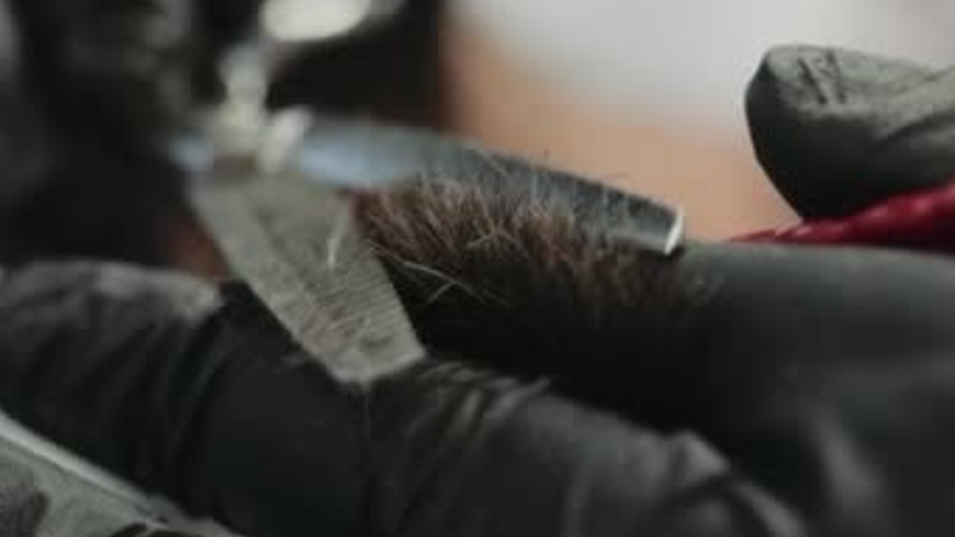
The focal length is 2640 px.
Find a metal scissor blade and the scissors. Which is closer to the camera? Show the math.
Metal scissor blade: at (310, 271), depth ≈ 28.2 cm
Scissors: at (301, 178), depth ≈ 34.8 cm
Compare the depths: 28.2 < 34.8
Answer: metal scissor blade
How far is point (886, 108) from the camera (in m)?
0.269
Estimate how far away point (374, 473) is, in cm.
26.3
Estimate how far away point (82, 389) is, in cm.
29.0
